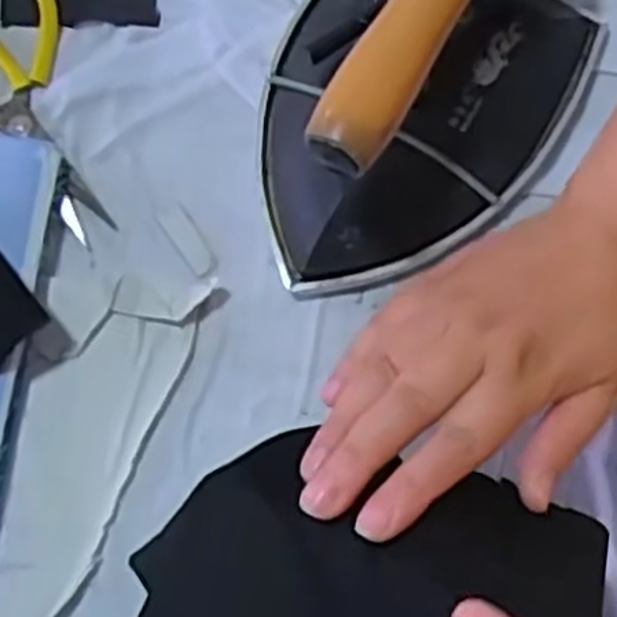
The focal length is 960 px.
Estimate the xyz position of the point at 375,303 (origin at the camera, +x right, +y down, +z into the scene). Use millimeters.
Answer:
(34, -3, 476)

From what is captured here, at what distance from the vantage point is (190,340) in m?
0.474

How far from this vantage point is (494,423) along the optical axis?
328 millimetres

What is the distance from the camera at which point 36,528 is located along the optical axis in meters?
0.452

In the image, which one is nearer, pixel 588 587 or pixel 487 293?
pixel 588 587

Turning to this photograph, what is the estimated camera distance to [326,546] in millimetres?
326

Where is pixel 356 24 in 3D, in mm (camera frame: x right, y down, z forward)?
(23, -131, 449)

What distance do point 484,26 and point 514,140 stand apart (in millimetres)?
58

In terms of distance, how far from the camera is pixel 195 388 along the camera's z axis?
467 mm

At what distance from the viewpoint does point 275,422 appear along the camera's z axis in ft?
1.510

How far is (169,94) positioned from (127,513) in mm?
215

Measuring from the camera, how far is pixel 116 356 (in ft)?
1.548

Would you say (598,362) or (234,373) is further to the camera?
(234,373)

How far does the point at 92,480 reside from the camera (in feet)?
1.501

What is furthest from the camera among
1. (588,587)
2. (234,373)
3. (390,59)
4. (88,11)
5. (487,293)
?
(88,11)

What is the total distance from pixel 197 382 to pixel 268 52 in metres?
0.181

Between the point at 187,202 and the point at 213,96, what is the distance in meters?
0.059

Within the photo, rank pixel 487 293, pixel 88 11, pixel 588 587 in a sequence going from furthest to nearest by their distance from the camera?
pixel 88 11
pixel 487 293
pixel 588 587

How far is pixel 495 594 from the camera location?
1.047 feet

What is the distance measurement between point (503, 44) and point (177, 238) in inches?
7.45

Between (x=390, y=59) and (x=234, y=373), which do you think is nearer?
(x=390, y=59)

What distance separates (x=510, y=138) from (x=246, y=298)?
0.154 m

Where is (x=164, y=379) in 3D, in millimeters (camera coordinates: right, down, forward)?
(-69, 35, 468)
